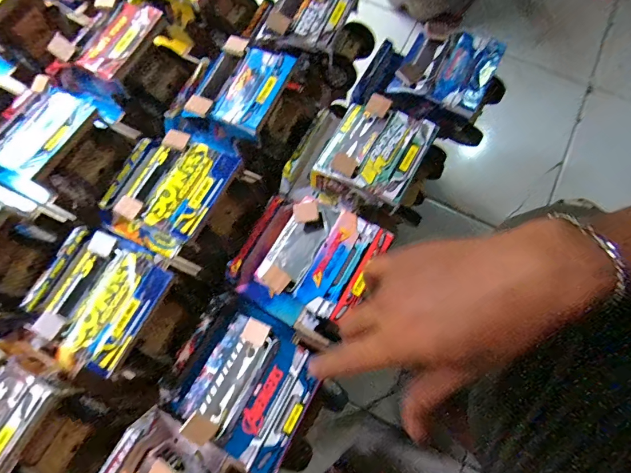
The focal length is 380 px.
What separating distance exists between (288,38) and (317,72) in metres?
0.060

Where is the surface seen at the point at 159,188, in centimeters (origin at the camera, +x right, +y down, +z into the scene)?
(-15.5, -4.8, 38.7)

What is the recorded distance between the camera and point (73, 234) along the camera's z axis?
426mm

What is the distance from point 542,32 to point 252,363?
889mm

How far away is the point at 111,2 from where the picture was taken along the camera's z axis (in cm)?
45.0

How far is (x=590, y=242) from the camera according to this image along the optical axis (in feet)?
0.647

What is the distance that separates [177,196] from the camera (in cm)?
38.6

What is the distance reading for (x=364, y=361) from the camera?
236 millimetres

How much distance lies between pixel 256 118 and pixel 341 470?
53.6 cm

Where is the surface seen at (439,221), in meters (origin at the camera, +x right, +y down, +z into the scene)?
(0.242, -0.029, 0.742)

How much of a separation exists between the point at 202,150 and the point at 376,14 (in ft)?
2.147

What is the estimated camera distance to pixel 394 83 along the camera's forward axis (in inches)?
17.24

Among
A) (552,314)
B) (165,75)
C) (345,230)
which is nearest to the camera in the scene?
(552,314)

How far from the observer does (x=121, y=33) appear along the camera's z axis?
0.441 meters

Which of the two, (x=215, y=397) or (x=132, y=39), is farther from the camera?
(x=132, y=39)

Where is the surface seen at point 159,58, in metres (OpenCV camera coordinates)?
(-0.197, -0.226, 0.487)

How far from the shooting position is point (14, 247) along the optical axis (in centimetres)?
42.7

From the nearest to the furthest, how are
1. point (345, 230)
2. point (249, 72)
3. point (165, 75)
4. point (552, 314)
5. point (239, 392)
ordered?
point (552, 314)
point (239, 392)
point (345, 230)
point (249, 72)
point (165, 75)

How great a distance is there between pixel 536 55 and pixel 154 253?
0.829m

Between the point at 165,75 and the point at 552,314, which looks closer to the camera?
the point at 552,314

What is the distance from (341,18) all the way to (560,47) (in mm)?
570

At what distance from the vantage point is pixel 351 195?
0.427 m

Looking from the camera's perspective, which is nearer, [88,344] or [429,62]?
[88,344]
